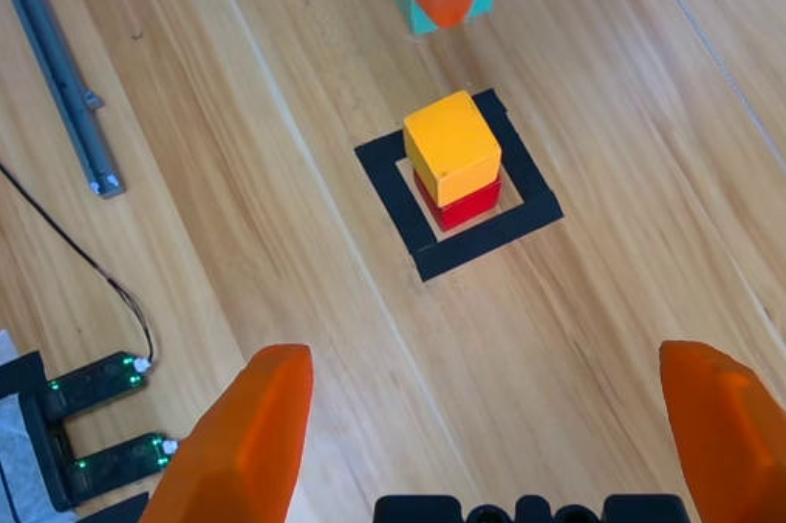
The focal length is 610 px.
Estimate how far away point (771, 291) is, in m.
0.393
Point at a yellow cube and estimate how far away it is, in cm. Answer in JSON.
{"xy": [452, 147], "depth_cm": 31.5}
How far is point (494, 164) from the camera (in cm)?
33.0
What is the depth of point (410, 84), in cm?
40.8
